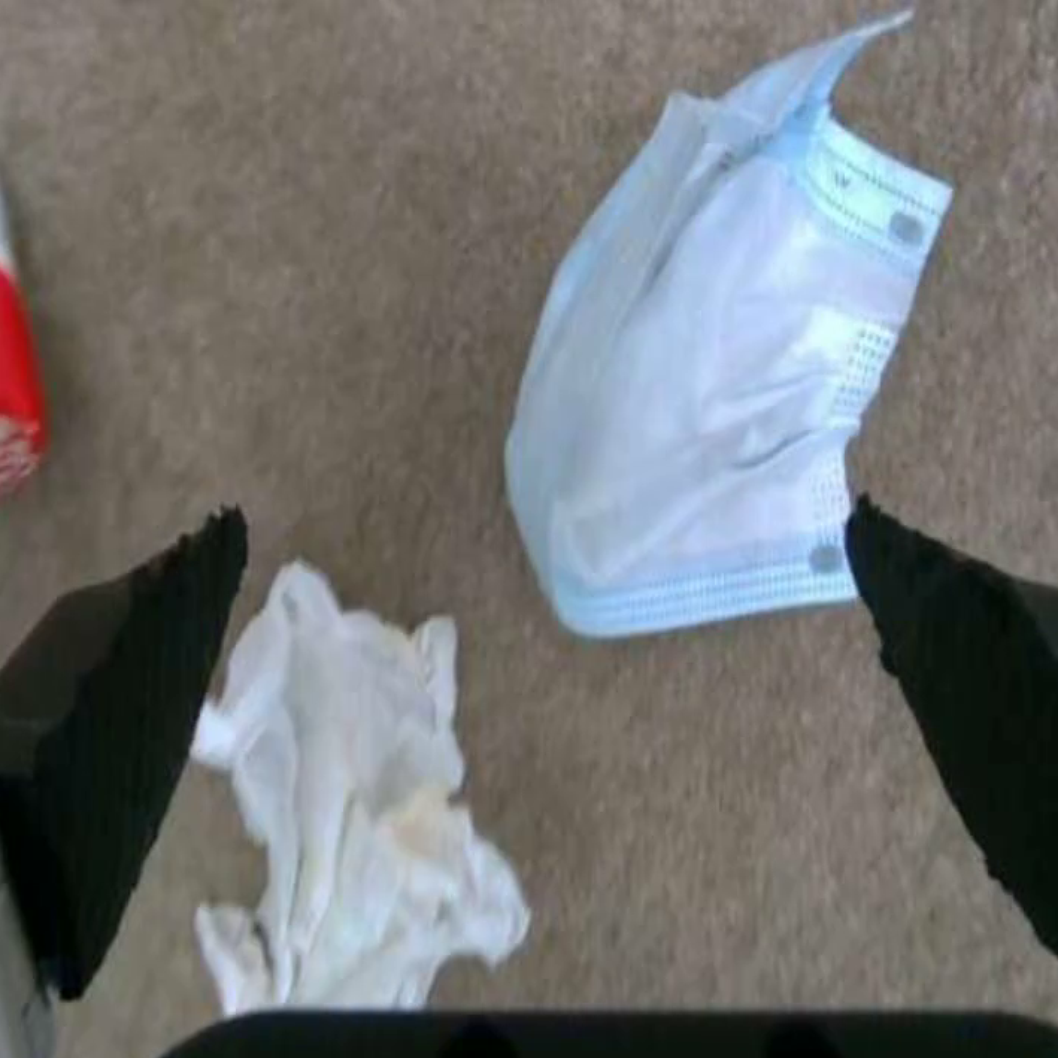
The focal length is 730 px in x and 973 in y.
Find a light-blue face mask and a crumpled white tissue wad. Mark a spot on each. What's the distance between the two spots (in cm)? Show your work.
Light-blue face mask: pixel (711, 433), depth: about 16.6 cm
Crumpled white tissue wad: pixel (361, 793), depth: about 17.0 cm
Offset in the image plane: about 10.2 cm
Depth offset = 17.0 - 16.6 = 0.4 cm
Straight-line distance = sqrt(offset in the image plane^2 + depth offset^2) = sqrt(10.2^2 + 0.4^2) = 10.2 cm
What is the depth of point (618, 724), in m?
0.19
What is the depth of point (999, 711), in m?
0.09
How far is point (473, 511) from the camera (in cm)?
19.2
